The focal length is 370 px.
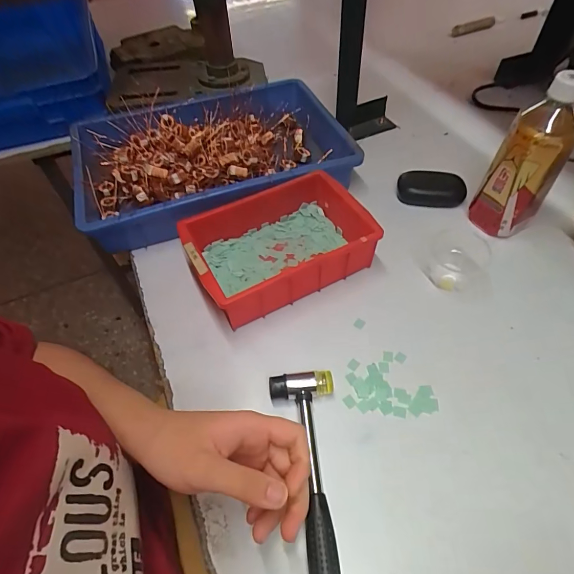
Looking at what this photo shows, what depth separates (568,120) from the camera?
1.242ft

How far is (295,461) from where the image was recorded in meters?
0.26

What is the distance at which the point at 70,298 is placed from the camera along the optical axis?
1210 millimetres

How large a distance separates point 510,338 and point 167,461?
356 millimetres

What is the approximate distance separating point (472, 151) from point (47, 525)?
2.158 feet

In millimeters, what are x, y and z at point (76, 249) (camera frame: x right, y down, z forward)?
(-684, -121, 1218)

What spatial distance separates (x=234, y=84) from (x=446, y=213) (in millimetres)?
415

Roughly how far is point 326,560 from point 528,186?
0.42 m

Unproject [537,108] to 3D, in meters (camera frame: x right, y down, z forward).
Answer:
(0.267, -0.190, 0.398)

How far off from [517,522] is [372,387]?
151 millimetres

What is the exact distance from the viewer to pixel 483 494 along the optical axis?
31.3cm

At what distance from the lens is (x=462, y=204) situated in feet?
1.69

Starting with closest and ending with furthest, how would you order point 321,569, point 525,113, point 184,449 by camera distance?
point 184,449
point 321,569
point 525,113

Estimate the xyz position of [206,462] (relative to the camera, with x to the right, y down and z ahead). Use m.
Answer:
(-0.050, 0.109, 0.232)

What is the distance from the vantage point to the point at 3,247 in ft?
4.05

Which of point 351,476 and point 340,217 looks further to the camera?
point 340,217

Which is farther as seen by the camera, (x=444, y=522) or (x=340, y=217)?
(x=340, y=217)

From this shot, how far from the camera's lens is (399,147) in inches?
23.32

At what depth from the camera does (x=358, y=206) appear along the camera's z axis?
428mm

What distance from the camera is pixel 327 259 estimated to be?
394mm

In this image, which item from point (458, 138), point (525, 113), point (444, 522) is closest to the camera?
point (444, 522)

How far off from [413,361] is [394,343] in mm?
26

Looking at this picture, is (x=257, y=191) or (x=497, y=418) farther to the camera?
(x=257, y=191)
